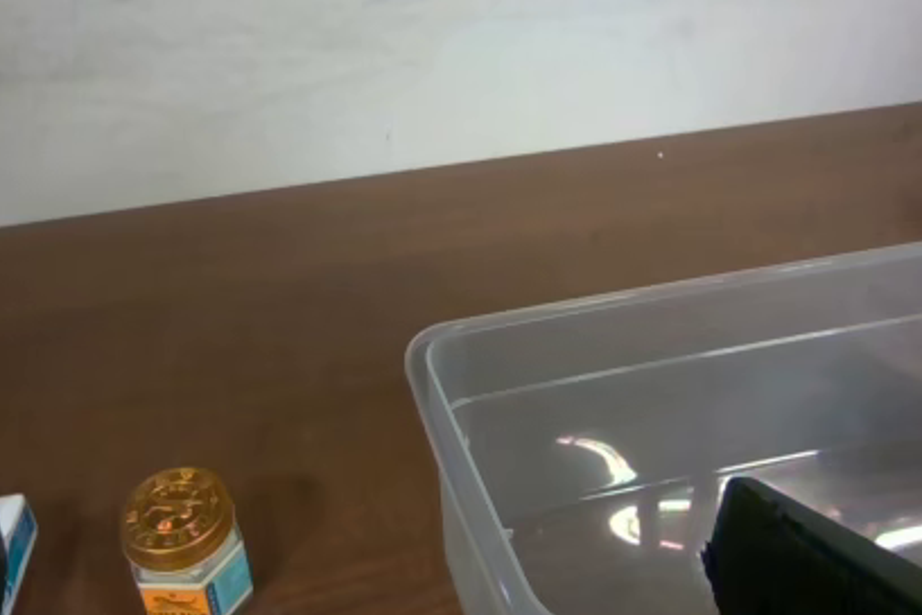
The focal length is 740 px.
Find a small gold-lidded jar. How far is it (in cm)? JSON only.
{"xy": [184, 543], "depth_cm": 24.6}
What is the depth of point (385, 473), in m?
0.334
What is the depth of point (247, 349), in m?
0.425
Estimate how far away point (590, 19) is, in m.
0.611
